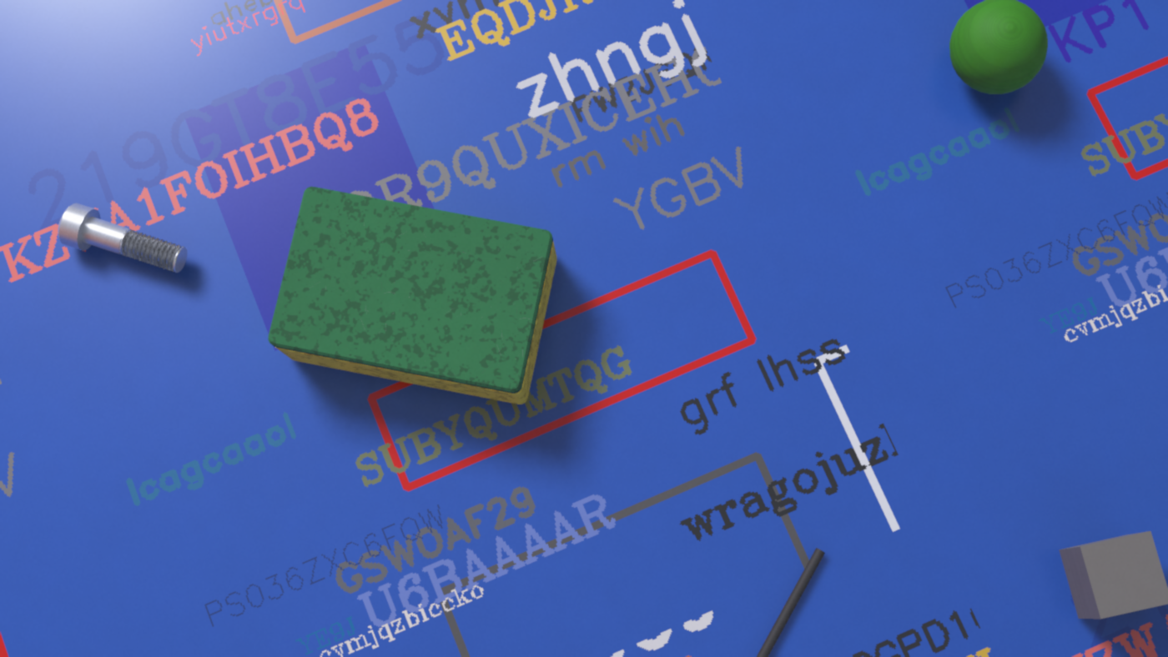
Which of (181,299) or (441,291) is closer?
(441,291)

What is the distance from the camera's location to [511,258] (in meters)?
0.570

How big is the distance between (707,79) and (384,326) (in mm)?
180

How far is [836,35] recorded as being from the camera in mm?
623

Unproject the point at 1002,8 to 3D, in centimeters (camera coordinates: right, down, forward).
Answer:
(17.1, -13.1, 58.3)

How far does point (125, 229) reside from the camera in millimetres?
603

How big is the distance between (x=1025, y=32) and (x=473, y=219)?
23.7 centimetres

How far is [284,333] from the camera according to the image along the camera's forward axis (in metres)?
0.567

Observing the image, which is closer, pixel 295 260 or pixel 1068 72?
pixel 295 260

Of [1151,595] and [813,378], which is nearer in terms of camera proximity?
[1151,595]

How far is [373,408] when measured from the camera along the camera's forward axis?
1.960ft

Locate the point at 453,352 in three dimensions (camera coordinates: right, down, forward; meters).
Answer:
(-0.052, 0.009, 0.563)

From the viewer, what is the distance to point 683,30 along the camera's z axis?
62.6 cm

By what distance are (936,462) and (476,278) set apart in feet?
0.665

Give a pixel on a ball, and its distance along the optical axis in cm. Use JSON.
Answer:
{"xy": [998, 46], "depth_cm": 57.9}

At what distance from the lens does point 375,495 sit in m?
0.590

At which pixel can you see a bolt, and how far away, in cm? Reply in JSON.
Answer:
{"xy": [117, 238], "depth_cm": 60.0}

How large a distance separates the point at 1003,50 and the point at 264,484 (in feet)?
1.158

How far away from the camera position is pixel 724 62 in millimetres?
622
